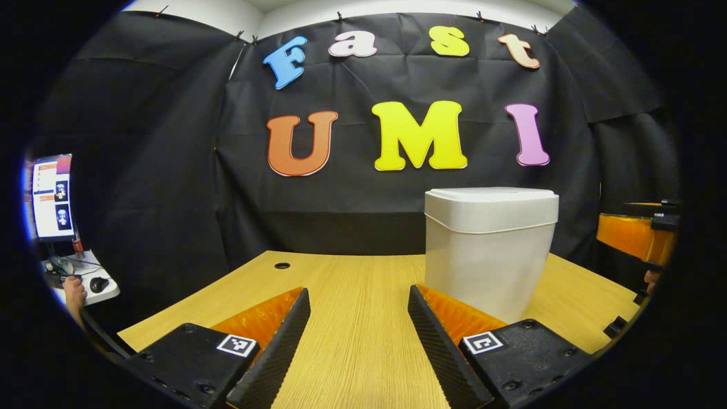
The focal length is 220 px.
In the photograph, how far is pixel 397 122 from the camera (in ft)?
2.388

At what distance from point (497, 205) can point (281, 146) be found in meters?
0.754

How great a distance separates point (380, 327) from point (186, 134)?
3.129ft

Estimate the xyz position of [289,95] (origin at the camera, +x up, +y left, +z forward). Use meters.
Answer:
(0.504, 0.302, 0.758)

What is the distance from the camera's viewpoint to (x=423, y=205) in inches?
28.64

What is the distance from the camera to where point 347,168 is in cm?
74.9

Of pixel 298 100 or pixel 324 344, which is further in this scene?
pixel 298 100

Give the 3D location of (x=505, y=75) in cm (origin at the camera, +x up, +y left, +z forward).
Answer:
(61.1, -60.3, 63.2)

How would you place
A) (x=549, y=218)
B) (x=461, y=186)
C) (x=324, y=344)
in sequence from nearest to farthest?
(x=549, y=218) → (x=324, y=344) → (x=461, y=186)

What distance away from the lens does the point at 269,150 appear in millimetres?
766

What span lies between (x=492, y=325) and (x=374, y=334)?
307 mm

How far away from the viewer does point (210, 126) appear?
71.4 cm

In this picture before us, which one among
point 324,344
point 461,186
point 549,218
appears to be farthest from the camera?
point 461,186

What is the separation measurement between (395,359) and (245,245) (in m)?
0.763

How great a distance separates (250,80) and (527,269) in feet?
3.846

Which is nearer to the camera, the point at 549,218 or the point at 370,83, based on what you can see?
the point at 549,218

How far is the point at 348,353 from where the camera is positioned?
0.889 feet

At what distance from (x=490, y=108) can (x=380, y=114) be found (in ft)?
1.424

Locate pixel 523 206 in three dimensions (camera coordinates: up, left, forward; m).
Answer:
(-0.004, -0.197, 0.219)

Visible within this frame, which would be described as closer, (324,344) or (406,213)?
(324,344)

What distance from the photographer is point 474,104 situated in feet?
2.246

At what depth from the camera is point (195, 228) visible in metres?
0.682

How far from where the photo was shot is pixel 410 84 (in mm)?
716
